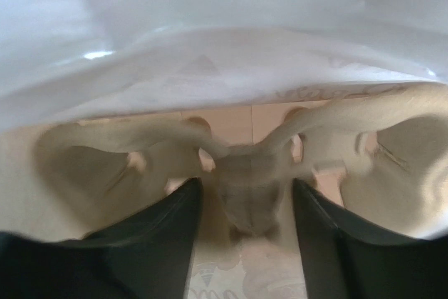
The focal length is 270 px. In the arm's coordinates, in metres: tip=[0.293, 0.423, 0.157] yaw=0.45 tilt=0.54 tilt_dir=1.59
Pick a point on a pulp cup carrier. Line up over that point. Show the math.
Pulp cup carrier: pixel (422, 155)
Going straight down, the gripper lands at: (246, 178)
Gap right in the picture ≈ 0.086 m
Gap up in the picture ≈ 0.017 m
Picture right, in the arm's axes = (cos(yaw), sin(yaw)) = (cos(0.45), sin(0.45)) = (0.900, 0.435)
Picture up, in the arm's axes = (-sin(yaw), cos(yaw)) = (-0.435, 0.900)
Move = gap right × picture right + gap up × picture up = 0.086 × (0.900, 0.435) + 0.017 × (-0.435, 0.900) = (0.070, 0.053) m
Target = tip + move = (0.293, 0.423) + (0.070, 0.053) = (0.363, 0.476) m
Length of the move = √(0.070² + 0.053²) = 0.088 m
Lined up before moving (within 0.02 m)? 0.088 ≥ 0.02, so no
